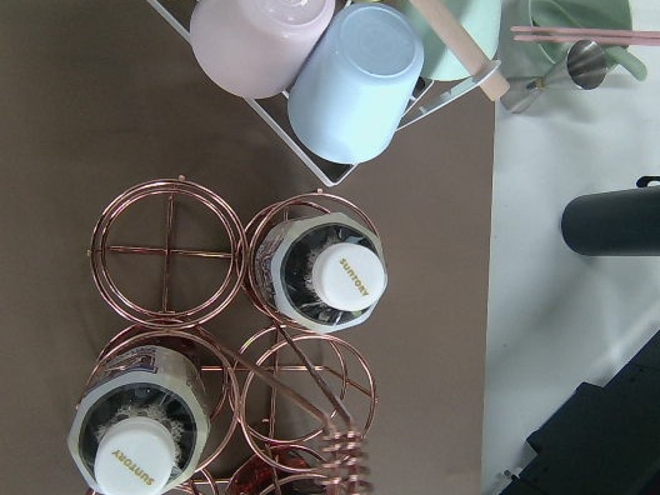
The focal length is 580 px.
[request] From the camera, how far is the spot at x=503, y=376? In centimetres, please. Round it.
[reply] 64 centimetres
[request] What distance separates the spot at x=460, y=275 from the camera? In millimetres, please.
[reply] 518 millimetres
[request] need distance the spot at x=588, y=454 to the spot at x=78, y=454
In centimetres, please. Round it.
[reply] 50 centimetres
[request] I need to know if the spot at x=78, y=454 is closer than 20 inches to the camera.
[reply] yep
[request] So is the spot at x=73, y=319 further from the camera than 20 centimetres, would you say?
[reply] yep
